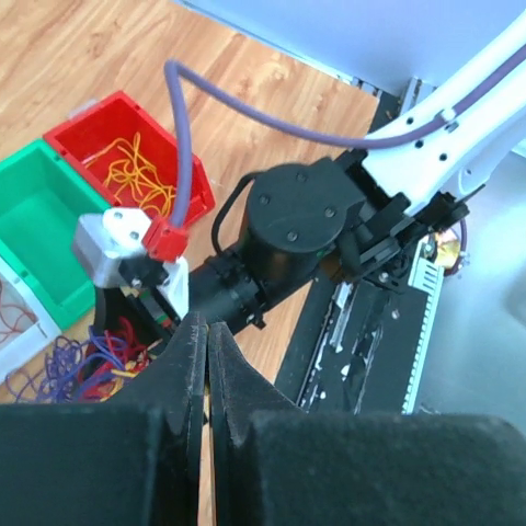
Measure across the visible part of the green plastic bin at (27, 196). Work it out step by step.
Physical span ≈ 11.9 cm
Opposite edges: (6, 262), (92, 188)
Span in pixels = √((92 - 6)² + (262 - 188)²) = 113 px
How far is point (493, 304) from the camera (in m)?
0.65
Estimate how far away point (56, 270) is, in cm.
55.4
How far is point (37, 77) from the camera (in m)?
0.67
